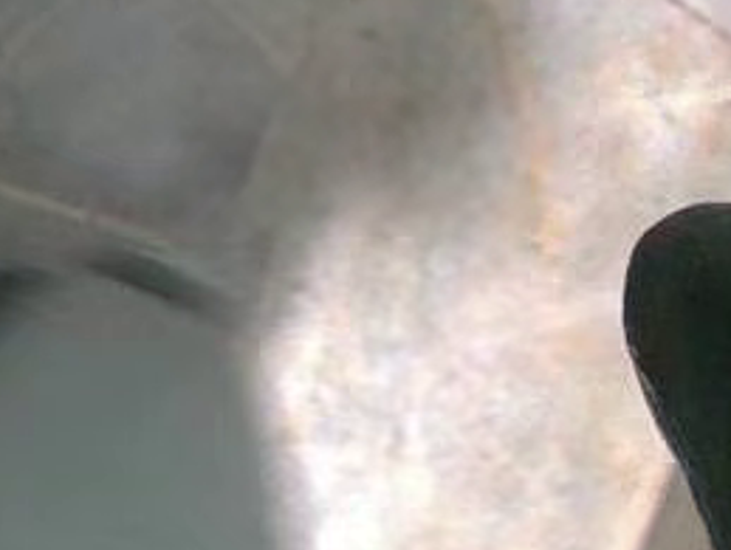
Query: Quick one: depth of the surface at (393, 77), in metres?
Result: 0.646 m
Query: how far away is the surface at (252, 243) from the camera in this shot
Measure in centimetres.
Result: 63.8 cm
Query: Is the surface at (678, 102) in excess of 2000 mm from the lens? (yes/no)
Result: No
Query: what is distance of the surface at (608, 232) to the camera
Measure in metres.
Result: 0.681 m
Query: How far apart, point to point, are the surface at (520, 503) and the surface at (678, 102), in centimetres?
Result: 24.3 cm
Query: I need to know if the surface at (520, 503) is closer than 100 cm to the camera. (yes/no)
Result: Yes
